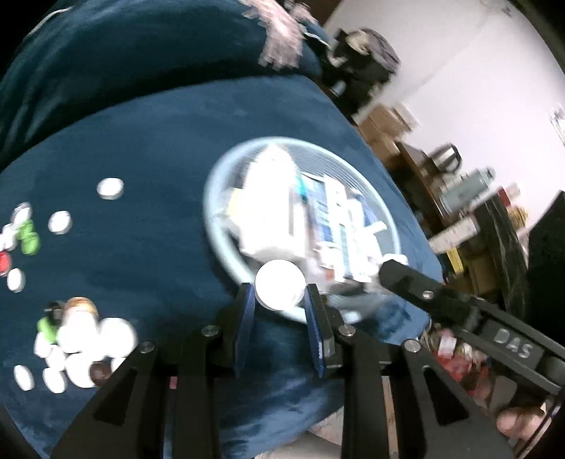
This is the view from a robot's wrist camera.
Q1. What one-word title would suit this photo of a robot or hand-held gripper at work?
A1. Sorting

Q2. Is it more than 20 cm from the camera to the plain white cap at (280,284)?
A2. No.

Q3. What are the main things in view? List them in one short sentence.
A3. A dark blue cover, scattered round caps, a round container with items in it, and black gripper parts are in view.

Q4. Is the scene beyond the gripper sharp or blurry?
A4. Somewhat blurry

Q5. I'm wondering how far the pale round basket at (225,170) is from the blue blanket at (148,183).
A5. 13.5 cm.

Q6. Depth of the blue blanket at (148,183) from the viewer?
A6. 27.3 cm.

